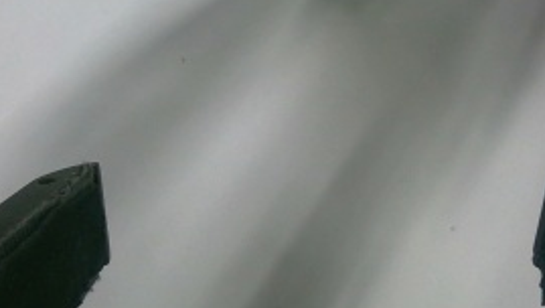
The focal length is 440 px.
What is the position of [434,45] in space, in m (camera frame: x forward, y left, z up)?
(0.194, -0.073, 0.049)

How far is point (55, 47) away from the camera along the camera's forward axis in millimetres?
179

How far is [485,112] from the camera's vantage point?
184 mm

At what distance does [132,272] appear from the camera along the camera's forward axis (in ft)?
0.49

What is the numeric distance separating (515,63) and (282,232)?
0.13 m

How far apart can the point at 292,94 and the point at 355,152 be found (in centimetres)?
3.5

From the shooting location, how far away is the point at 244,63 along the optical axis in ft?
0.60

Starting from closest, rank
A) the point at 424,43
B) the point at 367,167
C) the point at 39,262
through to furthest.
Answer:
the point at 39,262, the point at 367,167, the point at 424,43

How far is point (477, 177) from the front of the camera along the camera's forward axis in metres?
0.17

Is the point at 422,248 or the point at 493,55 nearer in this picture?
the point at 422,248

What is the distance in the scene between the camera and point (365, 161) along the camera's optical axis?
0.17 metres

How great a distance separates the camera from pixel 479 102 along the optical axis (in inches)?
7.32

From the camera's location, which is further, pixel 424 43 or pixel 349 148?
pixel 424 43

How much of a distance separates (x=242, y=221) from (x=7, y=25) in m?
0.13

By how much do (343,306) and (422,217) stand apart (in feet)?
0.15

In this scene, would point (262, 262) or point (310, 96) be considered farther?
point (310, 96)

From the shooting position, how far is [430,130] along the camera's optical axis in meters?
0.18

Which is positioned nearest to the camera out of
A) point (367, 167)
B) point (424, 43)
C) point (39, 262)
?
point (39, 262)

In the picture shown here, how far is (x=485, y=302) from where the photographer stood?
156 mm

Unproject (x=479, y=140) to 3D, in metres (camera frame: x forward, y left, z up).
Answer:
(0.179, -0.085, 0.005)

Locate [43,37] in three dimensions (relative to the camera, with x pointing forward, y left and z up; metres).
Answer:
(0.180, 0.094, 0.048)

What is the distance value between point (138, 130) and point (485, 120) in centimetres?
14.2

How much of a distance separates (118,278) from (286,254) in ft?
0.19
